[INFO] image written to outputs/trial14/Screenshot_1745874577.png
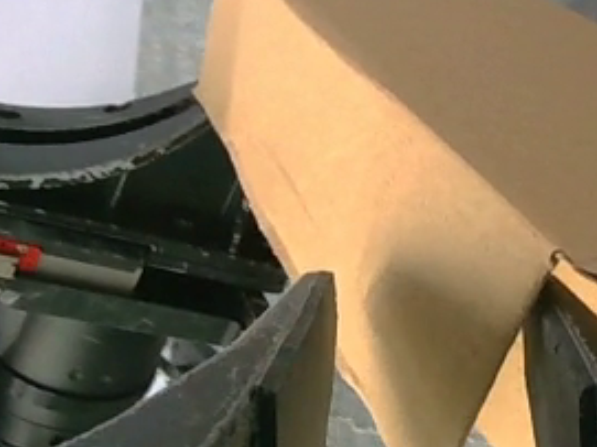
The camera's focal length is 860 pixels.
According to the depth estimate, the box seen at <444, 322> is 0.142 meters from the camera.
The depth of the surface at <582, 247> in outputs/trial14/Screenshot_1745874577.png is 0.120 meters.
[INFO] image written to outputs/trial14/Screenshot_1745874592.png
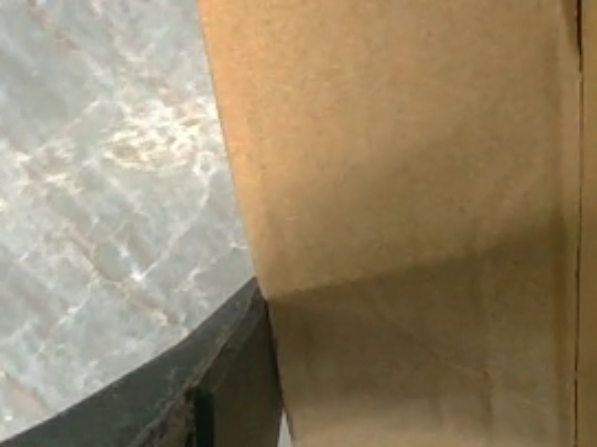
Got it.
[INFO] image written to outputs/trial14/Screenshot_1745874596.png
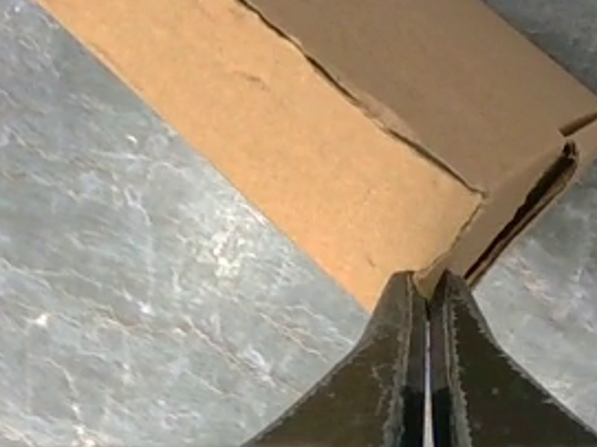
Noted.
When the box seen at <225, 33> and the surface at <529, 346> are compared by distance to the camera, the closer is the box seen at <225, 33>.
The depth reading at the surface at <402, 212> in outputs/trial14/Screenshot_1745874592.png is 0.117 meters.
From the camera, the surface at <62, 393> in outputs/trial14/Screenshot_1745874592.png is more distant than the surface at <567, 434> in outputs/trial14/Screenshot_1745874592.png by 0.133 meters.
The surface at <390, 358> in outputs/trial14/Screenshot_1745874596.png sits 0.105 meters from the camera.
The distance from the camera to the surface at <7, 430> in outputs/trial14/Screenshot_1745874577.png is 0.287 meters.
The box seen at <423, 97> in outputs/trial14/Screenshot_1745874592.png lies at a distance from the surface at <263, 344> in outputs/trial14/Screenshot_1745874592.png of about 0.045 meters.
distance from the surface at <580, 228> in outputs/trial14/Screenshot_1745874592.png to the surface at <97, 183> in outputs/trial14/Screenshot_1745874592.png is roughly 0.151 meters
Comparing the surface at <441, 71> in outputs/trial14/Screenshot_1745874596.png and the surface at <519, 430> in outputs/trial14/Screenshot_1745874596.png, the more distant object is the surface at <441, 71> in outputs/trial14/Screenshot_1745874596.png.
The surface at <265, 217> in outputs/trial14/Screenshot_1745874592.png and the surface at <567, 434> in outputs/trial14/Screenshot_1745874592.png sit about 0.056 meters from each other.
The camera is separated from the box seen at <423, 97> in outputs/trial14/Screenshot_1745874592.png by 0.108 meters.
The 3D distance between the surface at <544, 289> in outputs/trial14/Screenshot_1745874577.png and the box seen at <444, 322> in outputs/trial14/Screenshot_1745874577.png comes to 0.023 meters.
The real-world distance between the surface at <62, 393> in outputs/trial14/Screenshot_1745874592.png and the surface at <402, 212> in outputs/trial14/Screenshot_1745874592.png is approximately 0.173 meters.
